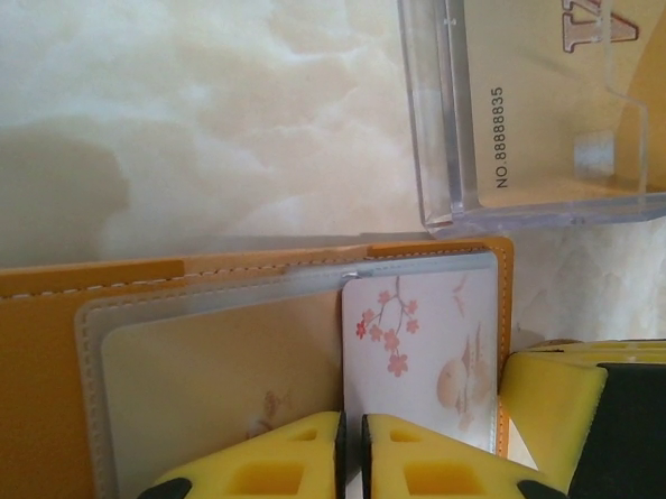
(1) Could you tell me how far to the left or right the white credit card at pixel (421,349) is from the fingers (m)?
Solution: 0.016 m to the right
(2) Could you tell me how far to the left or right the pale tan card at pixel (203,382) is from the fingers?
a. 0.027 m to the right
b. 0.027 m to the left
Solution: b.
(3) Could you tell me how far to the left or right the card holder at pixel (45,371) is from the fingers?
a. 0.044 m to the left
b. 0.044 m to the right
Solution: a.
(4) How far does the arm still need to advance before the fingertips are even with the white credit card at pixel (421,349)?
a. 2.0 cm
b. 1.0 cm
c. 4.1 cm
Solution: a.
